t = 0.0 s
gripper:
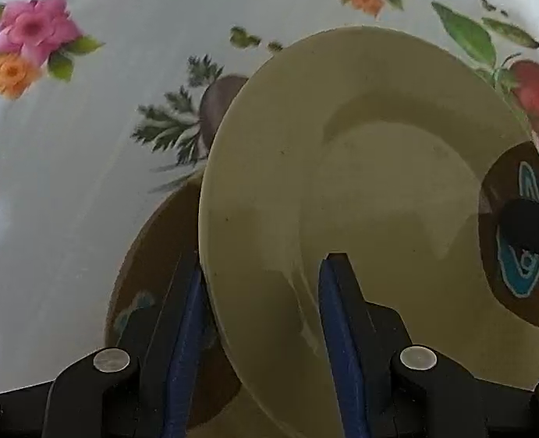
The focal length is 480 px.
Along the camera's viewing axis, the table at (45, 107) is 0.165 meters out.
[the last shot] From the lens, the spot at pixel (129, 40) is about 0.186 meters away.
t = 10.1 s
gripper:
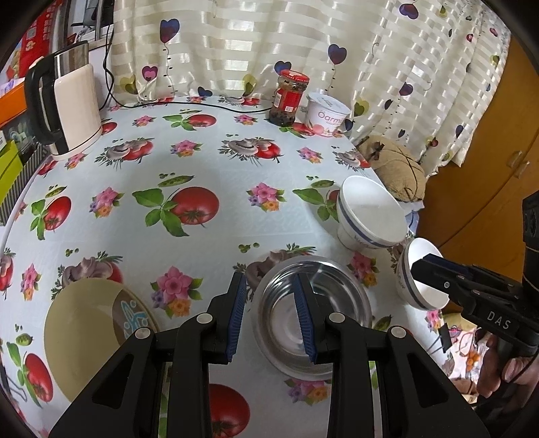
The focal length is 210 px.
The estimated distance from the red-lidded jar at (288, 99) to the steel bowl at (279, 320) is 0.426 meters.
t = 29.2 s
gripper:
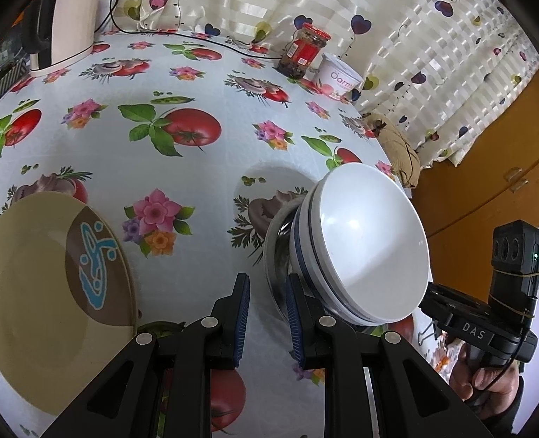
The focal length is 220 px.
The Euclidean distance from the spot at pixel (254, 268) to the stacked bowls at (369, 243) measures 0.095 meters.
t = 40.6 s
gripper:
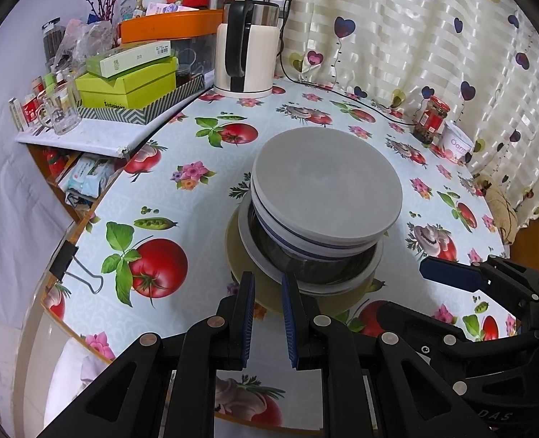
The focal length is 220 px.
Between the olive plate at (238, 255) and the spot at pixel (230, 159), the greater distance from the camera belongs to the spot at pixel (230, 159).
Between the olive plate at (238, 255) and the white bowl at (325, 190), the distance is 0.092 meters.
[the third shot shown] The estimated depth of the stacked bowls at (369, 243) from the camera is 0.158 meters.
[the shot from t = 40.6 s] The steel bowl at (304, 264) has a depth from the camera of 0.156 meters.
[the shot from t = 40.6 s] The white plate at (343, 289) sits 0.151 meters from the camera.
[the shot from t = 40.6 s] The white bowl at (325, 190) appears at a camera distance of 0.145 meters.
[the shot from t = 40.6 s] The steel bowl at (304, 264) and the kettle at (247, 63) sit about 0.427 meters from each other.
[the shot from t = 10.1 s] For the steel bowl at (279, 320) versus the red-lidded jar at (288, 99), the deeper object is the red-lidded jar.
